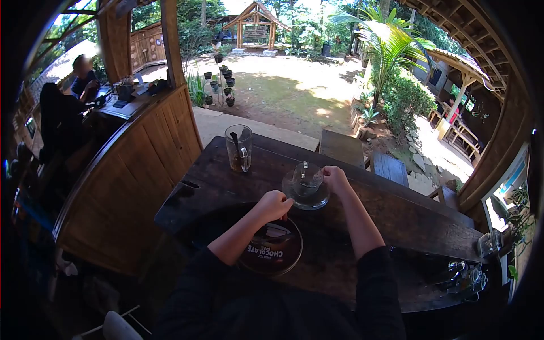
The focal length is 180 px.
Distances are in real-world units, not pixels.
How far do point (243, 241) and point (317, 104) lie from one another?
3.882 metres

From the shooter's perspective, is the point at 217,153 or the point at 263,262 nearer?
the point at 263,262

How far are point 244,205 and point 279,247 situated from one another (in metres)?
0.149

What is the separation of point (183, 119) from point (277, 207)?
1158mm

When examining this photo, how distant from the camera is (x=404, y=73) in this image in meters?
2.144

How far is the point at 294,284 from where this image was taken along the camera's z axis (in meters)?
0.445

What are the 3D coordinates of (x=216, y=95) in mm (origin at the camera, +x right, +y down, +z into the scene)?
(-1206, -1628, 3209)

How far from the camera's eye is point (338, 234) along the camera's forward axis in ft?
1.896

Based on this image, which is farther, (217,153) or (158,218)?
(217,153)

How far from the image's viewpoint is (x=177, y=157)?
1.236 m

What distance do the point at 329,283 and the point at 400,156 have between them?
2752mm

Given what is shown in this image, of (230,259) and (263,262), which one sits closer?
(230,259)

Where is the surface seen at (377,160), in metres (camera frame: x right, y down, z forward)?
(0.693, -0.092, 1.031)

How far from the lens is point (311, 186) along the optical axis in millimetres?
475

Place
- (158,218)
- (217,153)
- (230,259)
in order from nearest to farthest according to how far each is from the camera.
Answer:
1. (230,259)
2. (158,218)
3. (217,153)

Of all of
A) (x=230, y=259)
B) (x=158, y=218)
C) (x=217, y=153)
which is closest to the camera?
(x=230, y=259)

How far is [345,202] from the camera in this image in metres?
0.407

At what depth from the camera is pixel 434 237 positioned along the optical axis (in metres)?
0.409

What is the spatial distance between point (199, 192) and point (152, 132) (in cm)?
80.4

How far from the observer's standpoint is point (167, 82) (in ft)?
3.051

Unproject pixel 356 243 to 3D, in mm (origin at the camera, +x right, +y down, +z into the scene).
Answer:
(194, 162, 357)

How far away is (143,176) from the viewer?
3.125ft

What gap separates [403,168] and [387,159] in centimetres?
15.3
